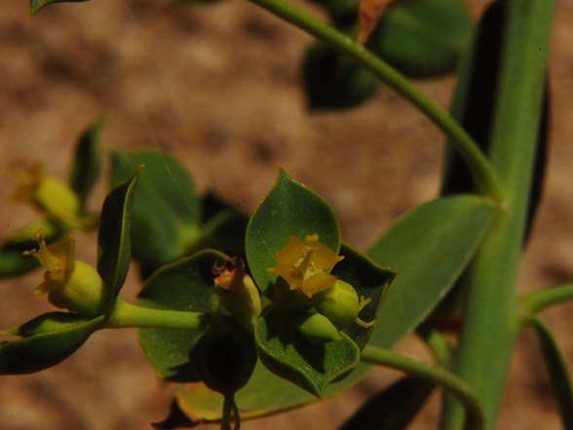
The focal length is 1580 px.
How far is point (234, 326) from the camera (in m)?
0.084
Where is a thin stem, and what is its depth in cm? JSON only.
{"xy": [362, 58], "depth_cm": 10.2}
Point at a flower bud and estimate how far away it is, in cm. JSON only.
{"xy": [238, 293], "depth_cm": 8.2}
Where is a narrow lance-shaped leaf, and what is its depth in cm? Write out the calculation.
Pixel: (401, 303)
Endpoints: (191, 417), (492, 204)
Size in pixels = sqrt((492 - 191)^2 + (417 - 204)^2) = 369 px
Actual size: about 2.6 cm
Depth = focal length * actual size / size in pixels = 1580 * 2.6 / 369 = 11.1 cm
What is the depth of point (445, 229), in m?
0.112
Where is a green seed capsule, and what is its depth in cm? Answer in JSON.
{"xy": [224, 357], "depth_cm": 8.3}
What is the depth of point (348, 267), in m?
0.086
